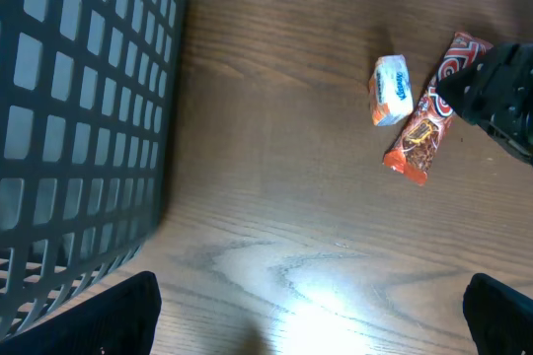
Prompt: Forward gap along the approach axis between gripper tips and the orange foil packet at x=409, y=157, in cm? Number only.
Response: 26.0

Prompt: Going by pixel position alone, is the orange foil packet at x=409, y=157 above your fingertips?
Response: yes

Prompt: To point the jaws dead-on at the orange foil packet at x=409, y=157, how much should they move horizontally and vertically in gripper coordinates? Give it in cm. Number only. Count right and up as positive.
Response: [+11.1, -6.4]

